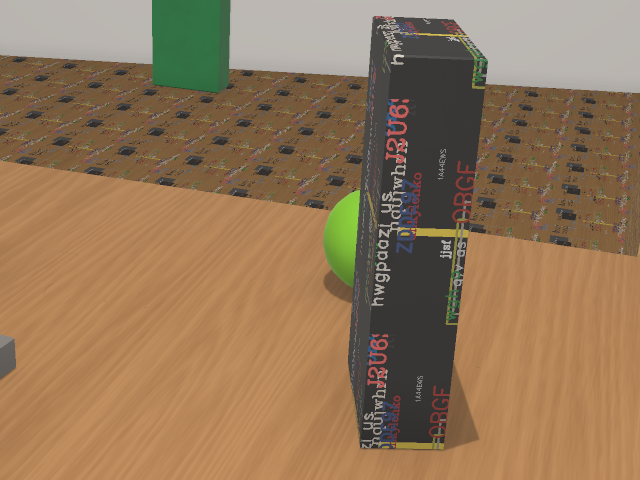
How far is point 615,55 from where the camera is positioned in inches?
145.22

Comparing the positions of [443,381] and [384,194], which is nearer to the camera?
[384,194]

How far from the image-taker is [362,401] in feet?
1.558

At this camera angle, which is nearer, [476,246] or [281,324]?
[281,324]

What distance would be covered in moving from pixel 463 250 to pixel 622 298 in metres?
0.237

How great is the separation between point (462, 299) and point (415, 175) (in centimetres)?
21.4

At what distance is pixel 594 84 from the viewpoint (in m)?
3.729

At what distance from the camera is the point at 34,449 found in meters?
0.465

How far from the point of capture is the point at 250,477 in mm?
454

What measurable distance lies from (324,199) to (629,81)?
1.633m

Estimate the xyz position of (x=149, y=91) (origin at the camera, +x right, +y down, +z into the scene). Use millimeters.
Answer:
(-543, -473, 3405)

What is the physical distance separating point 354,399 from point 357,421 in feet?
0.061

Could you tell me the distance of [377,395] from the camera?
468 millimetres

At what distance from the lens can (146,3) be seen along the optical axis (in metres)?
3.665

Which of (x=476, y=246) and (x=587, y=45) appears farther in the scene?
(x=587, y=45)

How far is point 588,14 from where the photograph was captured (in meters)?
3.638

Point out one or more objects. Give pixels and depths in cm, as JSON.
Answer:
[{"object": "box", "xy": [413, 227], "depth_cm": 43.9}]

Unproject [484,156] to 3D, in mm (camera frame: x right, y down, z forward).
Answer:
(456, -231, 2960)
